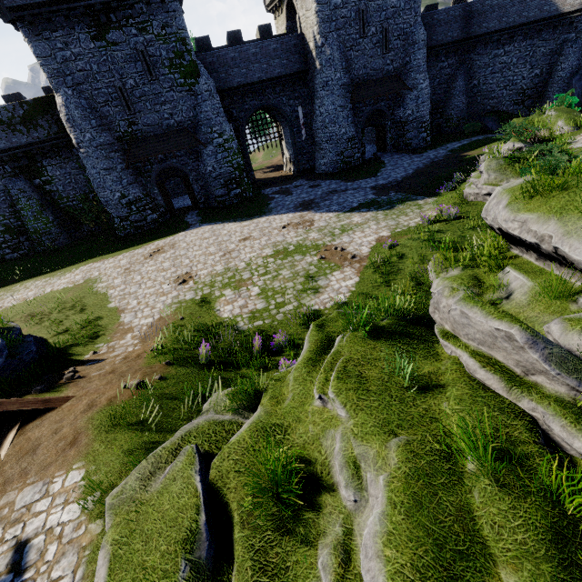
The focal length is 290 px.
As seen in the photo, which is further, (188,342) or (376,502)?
(188,342)

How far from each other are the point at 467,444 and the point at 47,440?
7959mm

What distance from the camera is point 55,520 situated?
4766 millimetres

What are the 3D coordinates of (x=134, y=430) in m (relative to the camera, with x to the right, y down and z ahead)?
(-3.37, 3.00, 6.26)

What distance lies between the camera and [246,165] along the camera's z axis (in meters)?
29.1

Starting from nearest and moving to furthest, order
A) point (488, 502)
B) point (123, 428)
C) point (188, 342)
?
point (488, 502), point (123, 428), point (188, 342)

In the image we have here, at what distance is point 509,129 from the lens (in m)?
16.9

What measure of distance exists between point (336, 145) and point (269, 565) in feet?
96.0

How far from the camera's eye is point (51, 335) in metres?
13.2

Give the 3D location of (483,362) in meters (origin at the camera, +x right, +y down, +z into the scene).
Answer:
(3.10, 1.15, 4.70)

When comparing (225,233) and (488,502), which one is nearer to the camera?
(488,502)

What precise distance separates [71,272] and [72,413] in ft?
52.8

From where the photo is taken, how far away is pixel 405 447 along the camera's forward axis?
374cm

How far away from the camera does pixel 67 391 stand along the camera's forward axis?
7836 mm

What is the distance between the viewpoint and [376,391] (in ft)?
15.4

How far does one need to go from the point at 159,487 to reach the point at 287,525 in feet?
6.75

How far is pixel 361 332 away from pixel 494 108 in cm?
3638

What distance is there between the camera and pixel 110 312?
1385 centimetres

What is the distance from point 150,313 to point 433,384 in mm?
11985

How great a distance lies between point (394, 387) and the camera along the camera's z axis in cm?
478

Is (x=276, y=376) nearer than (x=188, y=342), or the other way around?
(x=276, y=376)

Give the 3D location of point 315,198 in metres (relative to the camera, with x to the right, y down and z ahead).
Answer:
(1.83, -7.02, 22.14)

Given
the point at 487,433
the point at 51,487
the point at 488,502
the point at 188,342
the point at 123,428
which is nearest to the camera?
the point at 488,502
